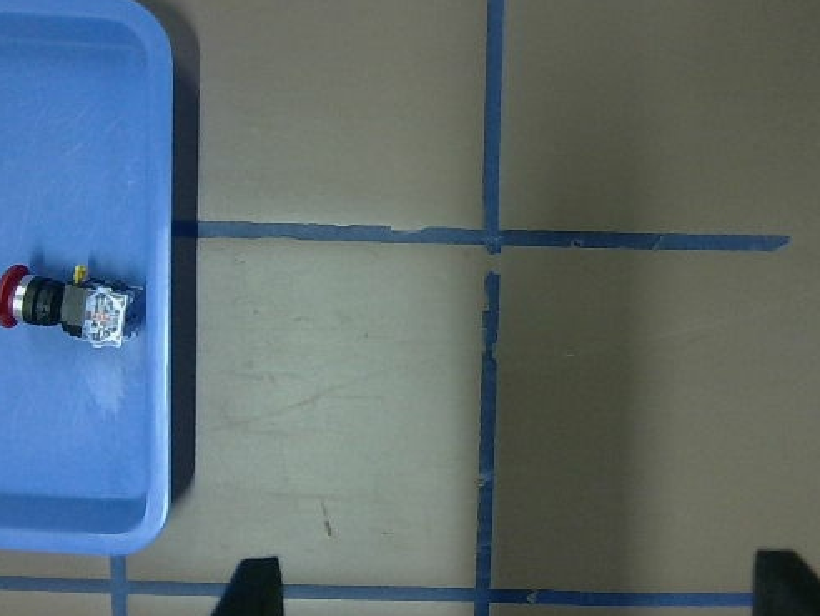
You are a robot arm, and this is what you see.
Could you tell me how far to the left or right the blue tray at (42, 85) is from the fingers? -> left 10.2 inches
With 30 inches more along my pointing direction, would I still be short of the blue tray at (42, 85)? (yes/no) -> no
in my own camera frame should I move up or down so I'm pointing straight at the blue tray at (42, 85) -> up
